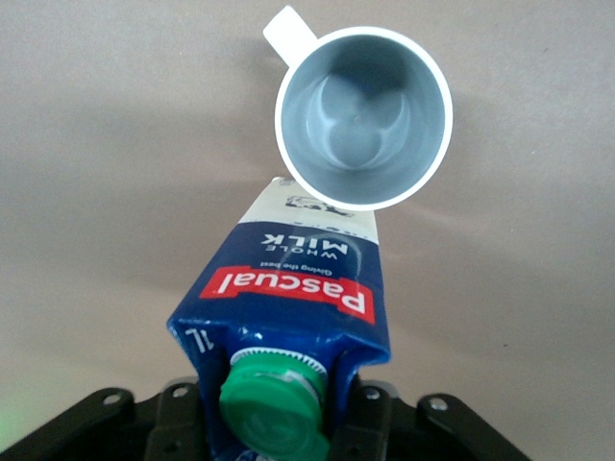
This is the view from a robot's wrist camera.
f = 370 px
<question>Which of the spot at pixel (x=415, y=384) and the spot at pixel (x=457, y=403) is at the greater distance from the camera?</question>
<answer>the spot at pixel (x=415, y=384)</answer>
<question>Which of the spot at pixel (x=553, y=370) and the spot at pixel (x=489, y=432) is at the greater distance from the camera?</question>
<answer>the spot at pixel (x=553, y=370)</answer>
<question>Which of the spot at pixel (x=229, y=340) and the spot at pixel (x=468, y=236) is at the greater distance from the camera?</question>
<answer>the spot at pixel (x=468, y=236)</answer>
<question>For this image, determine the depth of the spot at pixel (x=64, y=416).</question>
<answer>roughly 103 millimeters</answer>
